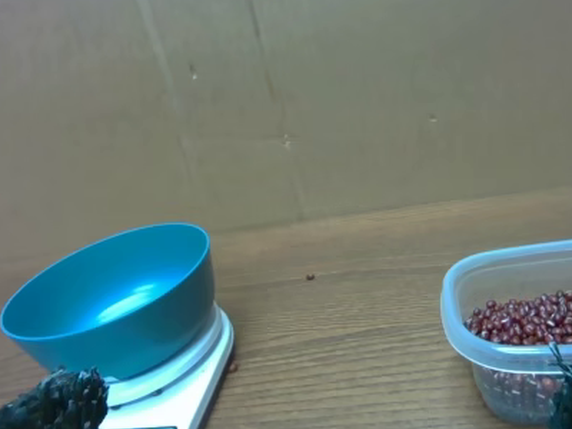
To centre the white scale at (159, 402) in the frame, would a right or left pan of the camera help? Answer: left
If only the left half of the picture were kept, would the white scale at (159, 402) be cropped out? Answer: no
